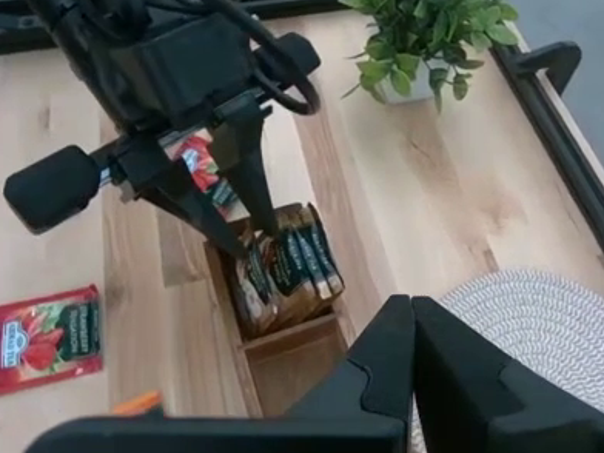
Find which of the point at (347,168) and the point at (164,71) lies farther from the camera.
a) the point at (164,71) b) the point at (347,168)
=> b) the point at (347,168)
